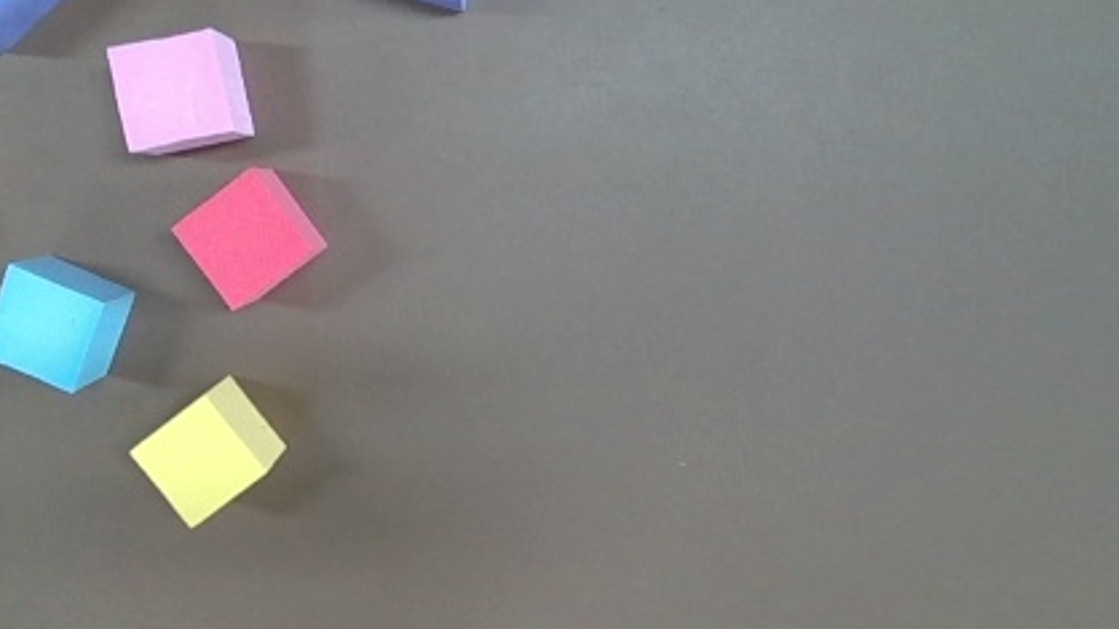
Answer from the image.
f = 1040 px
Determine whether the yellow matte foam cube near (215, 451) is narrower than 5 centimeters. True or false?
=> False.
How much distance lies between the yellow matte foam cube near (215, 451) and the pink cube near (250, 236), point to point?
=> Around 12.9 centimeters.
What would you say the width of the pink cube near (250, 236) is?
=> Around 6.7 centimeters.
